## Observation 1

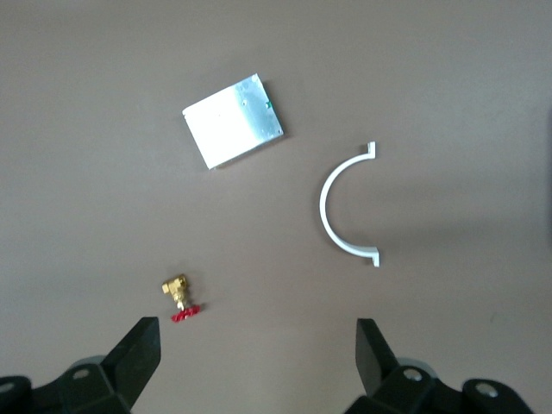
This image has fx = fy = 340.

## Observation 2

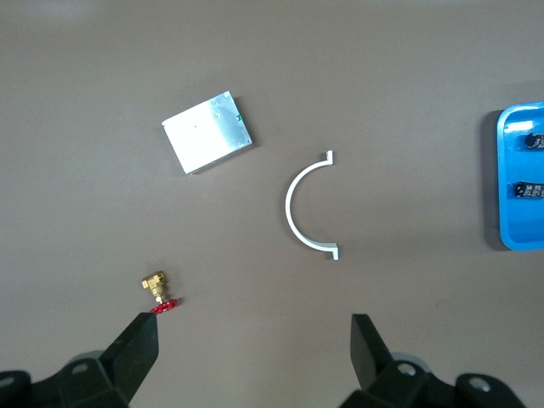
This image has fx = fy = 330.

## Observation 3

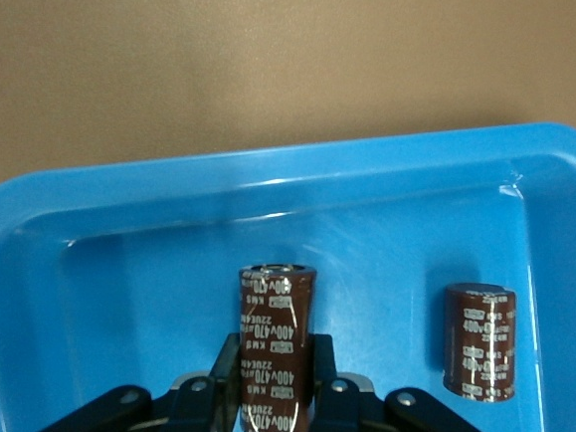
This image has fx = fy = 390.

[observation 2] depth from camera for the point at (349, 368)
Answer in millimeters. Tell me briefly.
652 mm.
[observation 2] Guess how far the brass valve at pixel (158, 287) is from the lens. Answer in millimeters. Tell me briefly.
It's 616 mm away.
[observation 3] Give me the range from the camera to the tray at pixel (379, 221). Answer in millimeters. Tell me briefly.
Somewhere near 177 mm.
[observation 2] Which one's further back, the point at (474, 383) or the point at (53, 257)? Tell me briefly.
The point at (53, 257).
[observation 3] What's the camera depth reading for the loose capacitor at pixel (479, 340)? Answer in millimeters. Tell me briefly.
156 mm.
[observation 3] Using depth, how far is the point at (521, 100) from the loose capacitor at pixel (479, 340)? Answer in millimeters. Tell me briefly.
Looks like 123 mm.
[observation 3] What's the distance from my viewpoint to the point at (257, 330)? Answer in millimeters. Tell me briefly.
About 133 mm from the camera.
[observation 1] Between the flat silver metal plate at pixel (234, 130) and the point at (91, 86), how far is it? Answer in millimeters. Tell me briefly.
It's about 263 mm.
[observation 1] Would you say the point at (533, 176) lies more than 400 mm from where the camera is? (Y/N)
Y
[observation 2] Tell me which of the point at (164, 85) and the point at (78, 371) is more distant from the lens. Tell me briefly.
Probably the point at (164, 85).
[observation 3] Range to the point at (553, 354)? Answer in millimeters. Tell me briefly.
186 mm, roughly.
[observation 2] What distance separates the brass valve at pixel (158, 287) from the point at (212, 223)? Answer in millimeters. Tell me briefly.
I get 157 mm.
